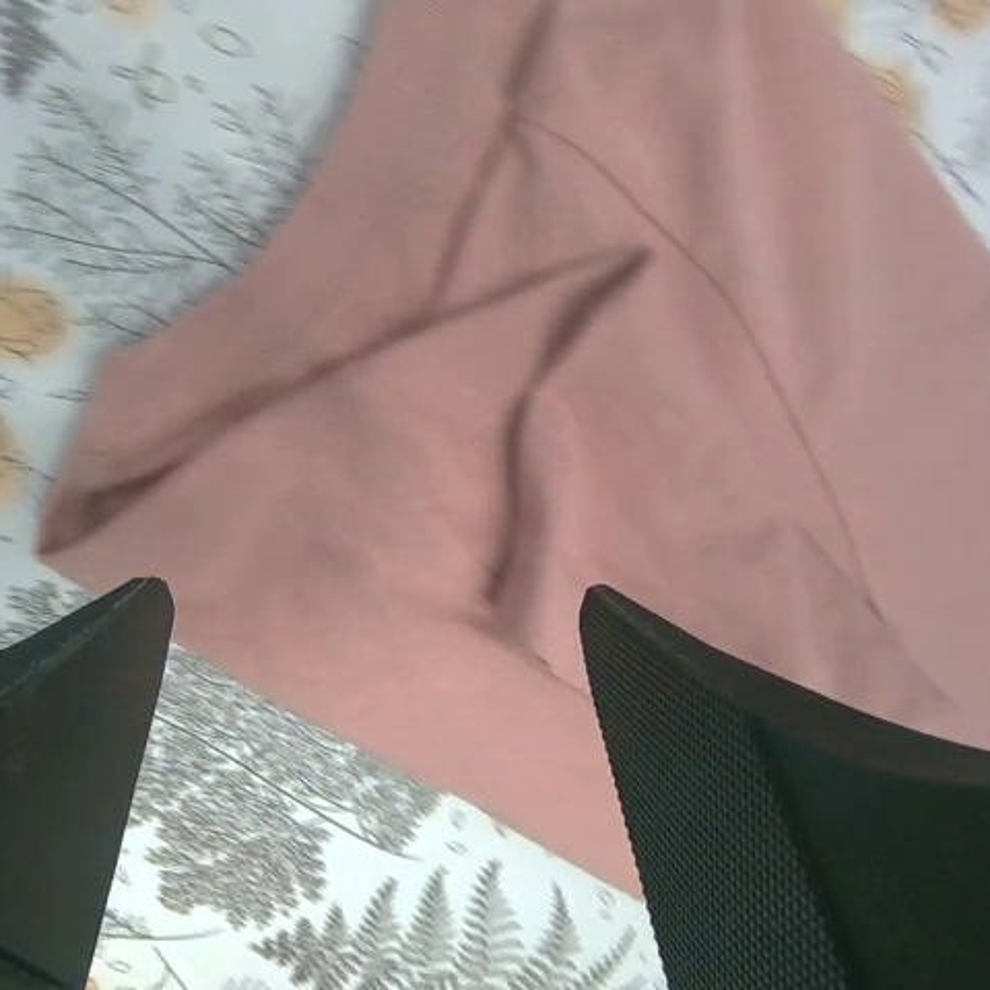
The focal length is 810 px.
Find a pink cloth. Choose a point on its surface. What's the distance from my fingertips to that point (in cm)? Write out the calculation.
Where the fingertips would meet: pixel (368, 600), depth ≈ 14.9 cm
Pink cloth: pixel (623, 304), depth ≈ 22.5 cm
Forward = object depth − fingertip depth = 22.5 − 14.9 = 7.6 cm
Right of the fingertips ≈ 7.0 cm
Down from the fingertips ≈ -7.3 cm
Straight-line distance = √(forward² + right² + down²) = √(7.6² + 7.0² + (-7.3)²) = 12.7 cm
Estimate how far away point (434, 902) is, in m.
0.284
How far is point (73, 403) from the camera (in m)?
0.206
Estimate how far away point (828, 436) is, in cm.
25.1
